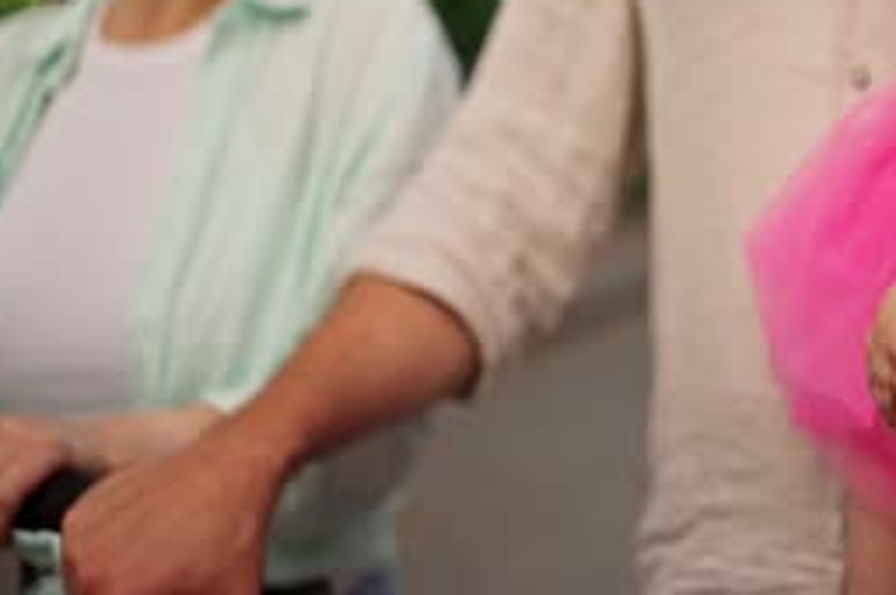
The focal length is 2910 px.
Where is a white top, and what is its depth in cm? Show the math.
Pixel: (82, 232)
Edges: (19, 411), (145, 47)
Span in pixels = sqrt((145 - 19)^2 + (411 - 47)^2) = 385 px
Physical span: about 30.0 cm
Distance = focal length * physical span / span in pixels = 2910 * 30.0 / 385 = 226.8 cm
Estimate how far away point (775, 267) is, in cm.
185.0
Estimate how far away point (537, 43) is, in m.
2.196
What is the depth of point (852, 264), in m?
1.802
